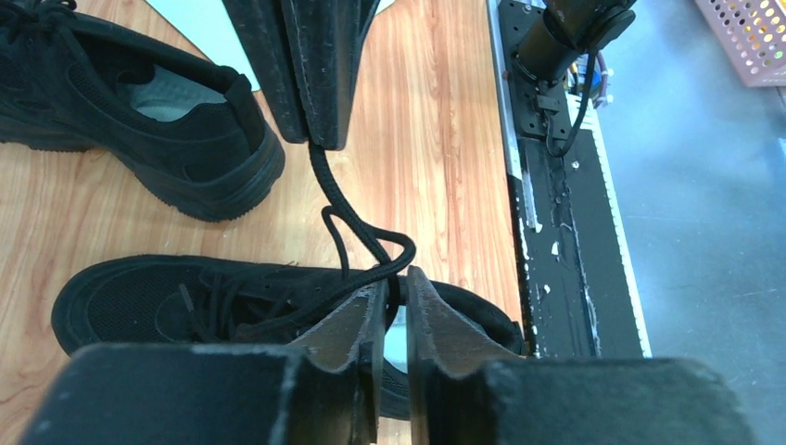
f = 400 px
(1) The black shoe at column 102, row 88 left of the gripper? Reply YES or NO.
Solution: YES.
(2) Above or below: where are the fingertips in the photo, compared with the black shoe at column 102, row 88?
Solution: Below.
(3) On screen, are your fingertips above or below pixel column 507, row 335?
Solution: Above.
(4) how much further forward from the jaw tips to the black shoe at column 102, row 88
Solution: About 0.123 m.
